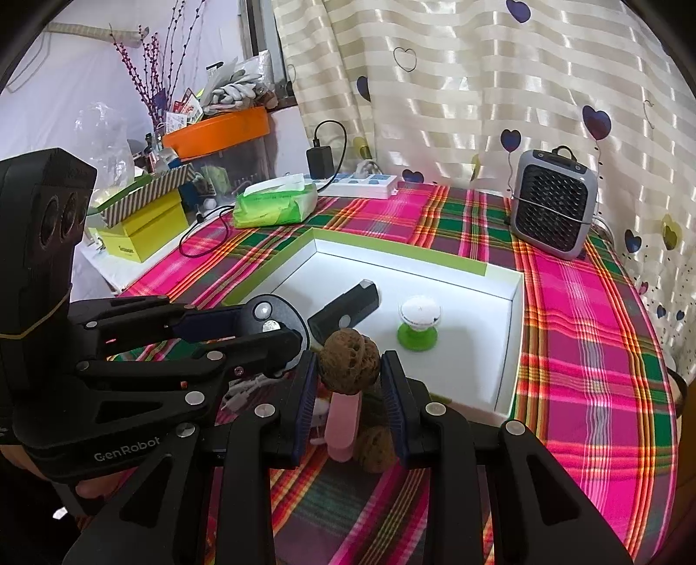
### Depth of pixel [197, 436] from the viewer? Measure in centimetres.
Pixel [197, 436] has a depth from the camera of 6.1 centimetres.

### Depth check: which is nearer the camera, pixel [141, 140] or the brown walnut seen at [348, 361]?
Looking at pixel [141, 140] and the brown walnut seen at [348, 361], the camera sits closer to the brown walnut seen at [348, 361].

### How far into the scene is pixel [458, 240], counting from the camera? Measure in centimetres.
Seen from the camera, pixel [458, 240] lies at a depth of 32.7 centimetres.

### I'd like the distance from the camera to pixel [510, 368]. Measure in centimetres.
By my estimate, pixel [510, 368] is 15.9 centimetres from the camera.

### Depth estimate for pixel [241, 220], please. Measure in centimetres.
Pixel [241, 220] lies at roughly 41.1 centimetres from the camera.

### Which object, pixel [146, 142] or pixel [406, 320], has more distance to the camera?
Of pixel [146, 142] and pixel [406, 320], the camera is farther from pixel [146, 142].

